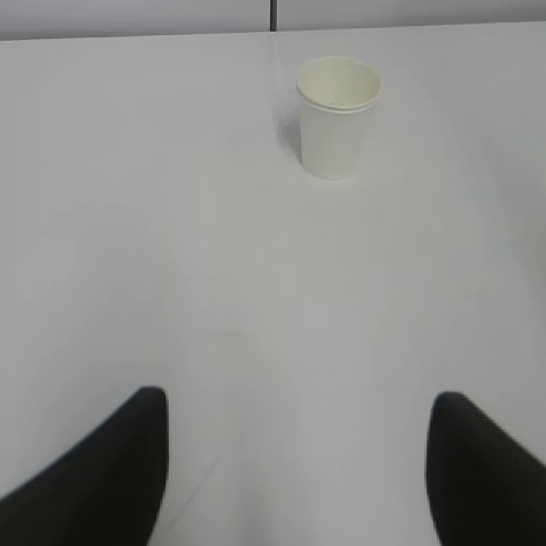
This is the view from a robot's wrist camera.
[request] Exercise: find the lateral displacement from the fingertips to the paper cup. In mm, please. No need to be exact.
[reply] Right 34 millimetres.
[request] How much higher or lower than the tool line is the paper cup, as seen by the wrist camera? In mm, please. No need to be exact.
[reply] Up 35 millimetres.
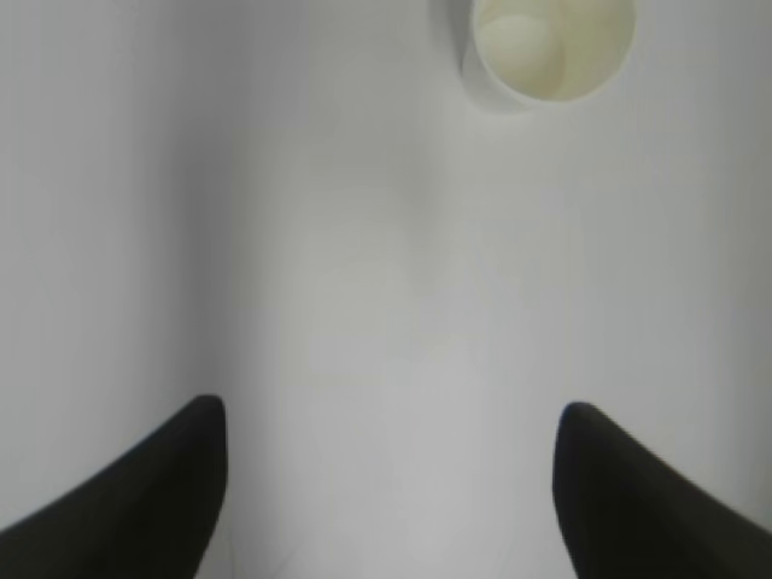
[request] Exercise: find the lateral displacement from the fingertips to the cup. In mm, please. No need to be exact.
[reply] Right 84 millimetres.
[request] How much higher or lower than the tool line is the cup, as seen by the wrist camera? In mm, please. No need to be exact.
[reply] Up 65 millimetres.
